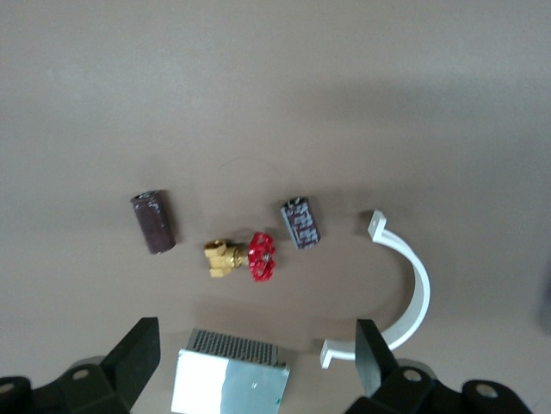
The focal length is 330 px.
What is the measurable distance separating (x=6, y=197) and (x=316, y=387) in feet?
1.425

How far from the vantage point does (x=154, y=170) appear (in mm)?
348

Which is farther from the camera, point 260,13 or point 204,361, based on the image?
point 204,361

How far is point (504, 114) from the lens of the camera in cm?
32.2

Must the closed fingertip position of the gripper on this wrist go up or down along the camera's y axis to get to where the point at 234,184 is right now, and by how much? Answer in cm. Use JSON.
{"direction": "up", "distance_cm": 9.0}

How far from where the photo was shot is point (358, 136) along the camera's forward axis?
0.332 meters

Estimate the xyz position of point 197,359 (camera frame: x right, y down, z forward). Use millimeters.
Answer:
(-93, 170, 381)

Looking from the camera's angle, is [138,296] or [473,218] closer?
[473,218]

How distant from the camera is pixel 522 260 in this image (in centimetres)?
37.4

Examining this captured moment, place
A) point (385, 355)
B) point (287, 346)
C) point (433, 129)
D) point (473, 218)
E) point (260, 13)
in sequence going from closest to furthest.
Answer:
point (385, 355) → point (260, 13) → point (433, 129) → point (473, 218) → point (287, 346)

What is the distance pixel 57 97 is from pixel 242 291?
27.9cm

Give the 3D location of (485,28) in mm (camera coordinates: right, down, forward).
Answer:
(186, -164, 298)

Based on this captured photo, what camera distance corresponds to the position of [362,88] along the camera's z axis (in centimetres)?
31.7

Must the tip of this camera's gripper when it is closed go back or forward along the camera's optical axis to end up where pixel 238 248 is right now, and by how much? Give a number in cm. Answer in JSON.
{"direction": "forward", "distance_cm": 19.6}

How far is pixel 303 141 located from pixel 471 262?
23.6 cm

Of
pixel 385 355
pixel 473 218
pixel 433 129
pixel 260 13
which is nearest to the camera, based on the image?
pixel 385 355

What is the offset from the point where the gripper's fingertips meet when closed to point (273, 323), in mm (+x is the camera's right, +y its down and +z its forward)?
(4, 75, 245)

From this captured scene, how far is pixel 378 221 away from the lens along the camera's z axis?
1.108ft

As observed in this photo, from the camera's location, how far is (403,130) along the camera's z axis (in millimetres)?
329

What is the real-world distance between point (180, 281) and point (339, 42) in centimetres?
30.5

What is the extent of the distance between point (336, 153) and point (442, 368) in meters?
0.317

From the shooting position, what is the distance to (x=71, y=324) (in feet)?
1.361

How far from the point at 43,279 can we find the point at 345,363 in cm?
38.5

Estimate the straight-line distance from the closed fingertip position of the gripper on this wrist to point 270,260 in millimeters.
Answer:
191

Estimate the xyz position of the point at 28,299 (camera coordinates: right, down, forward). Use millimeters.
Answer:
(-304, 108, 403)

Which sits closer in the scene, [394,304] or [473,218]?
[473,218]

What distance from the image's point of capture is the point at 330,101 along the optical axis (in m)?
0.321
